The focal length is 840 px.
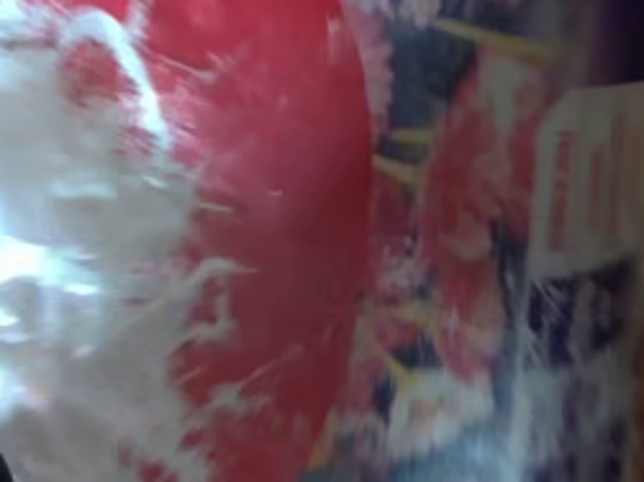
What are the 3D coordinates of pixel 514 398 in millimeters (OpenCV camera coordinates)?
(19, 15, 81)

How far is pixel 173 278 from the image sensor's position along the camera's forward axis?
0.089m

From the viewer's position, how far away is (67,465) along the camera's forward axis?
102 millimetres

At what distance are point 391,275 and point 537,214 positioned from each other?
0.050ft

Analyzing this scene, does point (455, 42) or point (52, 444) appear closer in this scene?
point (455, 42)

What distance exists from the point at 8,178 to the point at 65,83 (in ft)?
0.047

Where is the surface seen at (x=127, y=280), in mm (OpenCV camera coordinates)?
(-21, 4, 92)

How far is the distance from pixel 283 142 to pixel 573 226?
0.029 m

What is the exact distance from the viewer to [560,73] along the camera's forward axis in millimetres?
73

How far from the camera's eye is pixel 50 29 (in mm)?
91

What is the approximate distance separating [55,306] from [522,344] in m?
0.053

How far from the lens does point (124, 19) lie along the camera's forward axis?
8.6cm

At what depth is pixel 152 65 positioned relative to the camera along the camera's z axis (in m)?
0.085

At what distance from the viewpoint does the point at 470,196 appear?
0.077m

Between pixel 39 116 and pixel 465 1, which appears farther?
pixel 39 116

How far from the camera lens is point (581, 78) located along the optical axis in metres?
0.074

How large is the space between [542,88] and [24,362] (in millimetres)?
68

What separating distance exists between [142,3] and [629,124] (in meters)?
0.050

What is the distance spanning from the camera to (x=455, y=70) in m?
0.074

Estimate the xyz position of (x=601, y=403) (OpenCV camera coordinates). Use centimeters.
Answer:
(2.9, 1.7, 8.5)
